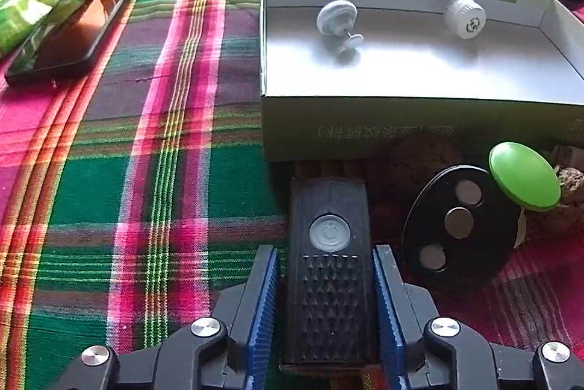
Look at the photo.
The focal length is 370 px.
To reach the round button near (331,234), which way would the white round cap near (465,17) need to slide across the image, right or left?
left
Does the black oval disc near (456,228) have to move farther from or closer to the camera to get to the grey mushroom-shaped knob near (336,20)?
farther
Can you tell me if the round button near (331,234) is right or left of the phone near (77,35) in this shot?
right
